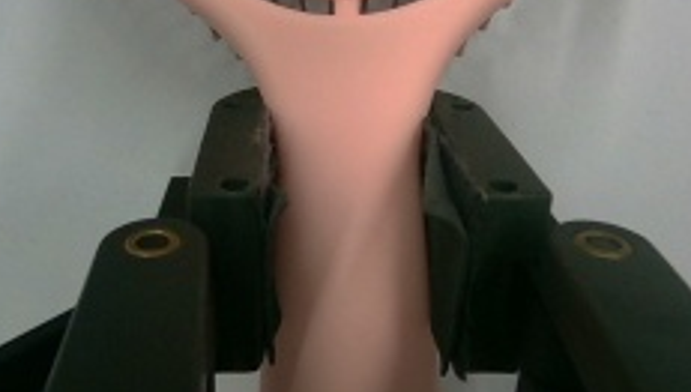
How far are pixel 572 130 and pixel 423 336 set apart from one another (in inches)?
2.03

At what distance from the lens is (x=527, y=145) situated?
113 millimetres

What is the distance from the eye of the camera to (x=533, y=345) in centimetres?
7.4

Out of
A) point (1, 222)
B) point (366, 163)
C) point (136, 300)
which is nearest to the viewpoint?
point (136, 300)

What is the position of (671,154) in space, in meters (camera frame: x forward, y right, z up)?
(0.114, 0.055, 0.007)

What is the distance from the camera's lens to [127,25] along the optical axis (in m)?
0.114

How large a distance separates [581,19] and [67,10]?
0.092 meters

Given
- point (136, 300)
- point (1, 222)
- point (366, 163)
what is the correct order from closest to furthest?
point (136, 300), point (366, 163), point (1, 222)

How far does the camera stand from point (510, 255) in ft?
0.240

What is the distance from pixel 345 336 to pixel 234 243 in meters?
0.019

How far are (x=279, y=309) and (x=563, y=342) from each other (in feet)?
0.110

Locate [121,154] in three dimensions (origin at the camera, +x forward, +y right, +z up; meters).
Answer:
(0.112, -0.040, 0.007)

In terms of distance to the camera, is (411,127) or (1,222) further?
(1,222)

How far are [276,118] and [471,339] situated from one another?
36 millimetres

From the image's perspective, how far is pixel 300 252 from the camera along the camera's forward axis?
0.082 metres

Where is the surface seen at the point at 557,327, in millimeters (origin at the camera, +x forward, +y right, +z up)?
(69, 22, -14)

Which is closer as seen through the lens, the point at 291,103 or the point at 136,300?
the point at 136,300

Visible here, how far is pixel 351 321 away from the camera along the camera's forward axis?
8.0 centimetres

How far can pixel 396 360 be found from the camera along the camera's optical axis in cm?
8.1

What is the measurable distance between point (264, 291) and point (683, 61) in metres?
0.086

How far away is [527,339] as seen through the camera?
0.247 feet

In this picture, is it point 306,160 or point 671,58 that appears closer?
point 306,160

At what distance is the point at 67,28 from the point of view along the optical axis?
11.4 cm
